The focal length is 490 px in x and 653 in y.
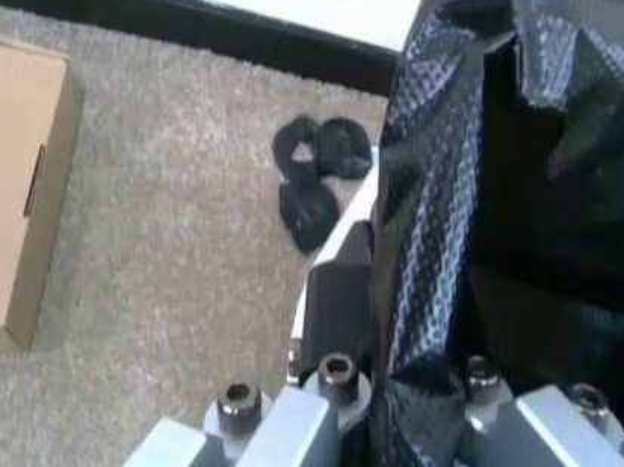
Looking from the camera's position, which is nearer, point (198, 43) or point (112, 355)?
point (112, 355)

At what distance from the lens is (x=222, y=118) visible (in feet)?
1.70

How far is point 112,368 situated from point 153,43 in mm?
262

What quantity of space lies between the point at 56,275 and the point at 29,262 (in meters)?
0.04

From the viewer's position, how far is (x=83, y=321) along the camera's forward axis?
1.365 ft

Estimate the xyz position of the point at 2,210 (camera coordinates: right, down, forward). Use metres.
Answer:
(-0.230, -0.013, 0.374)

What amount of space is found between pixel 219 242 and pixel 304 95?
168 millimetres

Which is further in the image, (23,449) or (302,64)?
(302,64)

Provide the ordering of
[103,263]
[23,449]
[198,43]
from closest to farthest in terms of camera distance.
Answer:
[23,449] < [103,263] < [198,43]

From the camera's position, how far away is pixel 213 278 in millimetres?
459

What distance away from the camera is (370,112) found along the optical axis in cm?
56.9

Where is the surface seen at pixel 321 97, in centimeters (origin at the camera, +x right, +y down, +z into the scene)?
(1.2, -11.6, 55.9)

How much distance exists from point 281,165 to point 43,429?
0.28 m

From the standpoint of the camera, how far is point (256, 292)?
0.46 meters

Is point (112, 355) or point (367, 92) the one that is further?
point (367, 92)

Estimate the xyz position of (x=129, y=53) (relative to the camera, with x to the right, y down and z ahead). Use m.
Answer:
(-0.188, -0.139, 0.517)

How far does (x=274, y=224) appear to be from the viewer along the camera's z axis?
493mm

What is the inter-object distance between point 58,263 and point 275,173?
0.21 metres

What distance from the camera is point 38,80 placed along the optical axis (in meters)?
0.42

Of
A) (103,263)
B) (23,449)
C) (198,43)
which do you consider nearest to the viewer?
(23,449)

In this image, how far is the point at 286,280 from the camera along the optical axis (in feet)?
1.56

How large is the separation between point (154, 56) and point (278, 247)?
0.663 ft

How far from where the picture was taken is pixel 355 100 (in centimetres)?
56.9
